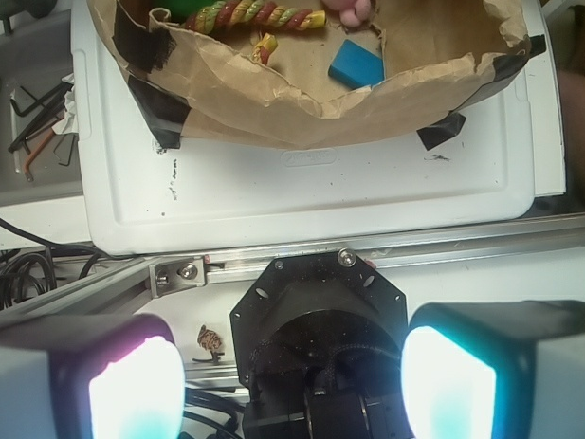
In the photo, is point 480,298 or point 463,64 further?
point 480,298

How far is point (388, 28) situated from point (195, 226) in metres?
0.251

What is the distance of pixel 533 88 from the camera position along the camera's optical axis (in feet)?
0.963

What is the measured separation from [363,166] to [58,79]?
382mm

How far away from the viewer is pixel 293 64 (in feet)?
0.893

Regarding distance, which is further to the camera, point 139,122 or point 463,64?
point 139,122

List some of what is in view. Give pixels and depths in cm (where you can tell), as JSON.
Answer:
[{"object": "white tray", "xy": [304, 194], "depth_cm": 30.1}, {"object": "rope", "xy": [252, 16]}]

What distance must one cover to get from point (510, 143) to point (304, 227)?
0.701ft

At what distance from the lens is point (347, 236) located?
304 millimetres

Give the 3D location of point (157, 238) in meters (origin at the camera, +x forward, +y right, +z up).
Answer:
(0.307, -0.135, -0.019)

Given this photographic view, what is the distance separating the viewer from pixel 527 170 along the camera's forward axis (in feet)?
0.971

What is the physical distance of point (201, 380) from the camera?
321 millimetres

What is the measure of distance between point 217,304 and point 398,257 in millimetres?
190

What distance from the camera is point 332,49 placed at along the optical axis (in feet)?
0.894

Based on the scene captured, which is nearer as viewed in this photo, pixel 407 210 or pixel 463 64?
pixel 463 64

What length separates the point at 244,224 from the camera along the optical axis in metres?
0.304

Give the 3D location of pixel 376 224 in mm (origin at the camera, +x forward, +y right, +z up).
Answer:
(301, 80, -5)

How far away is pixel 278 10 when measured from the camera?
250 millimetres
